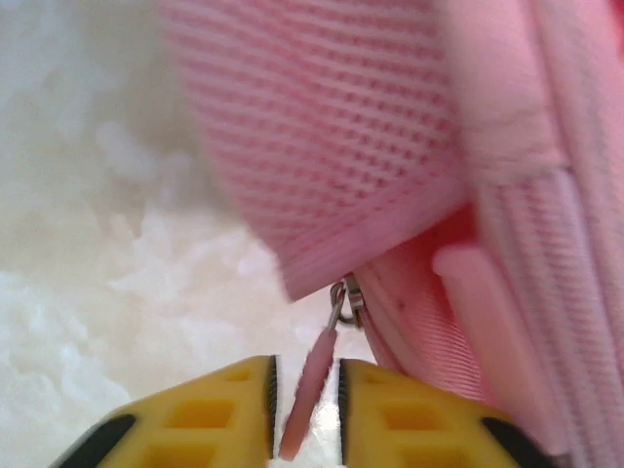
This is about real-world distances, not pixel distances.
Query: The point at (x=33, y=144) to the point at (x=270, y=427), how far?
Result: 5.1 inches.
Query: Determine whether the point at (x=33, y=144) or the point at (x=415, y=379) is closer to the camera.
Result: The point at (x=415, y=379).
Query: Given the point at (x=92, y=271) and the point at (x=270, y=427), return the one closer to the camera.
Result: The point at (x=270, y=427).
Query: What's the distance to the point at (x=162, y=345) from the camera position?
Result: 5.8 inches.
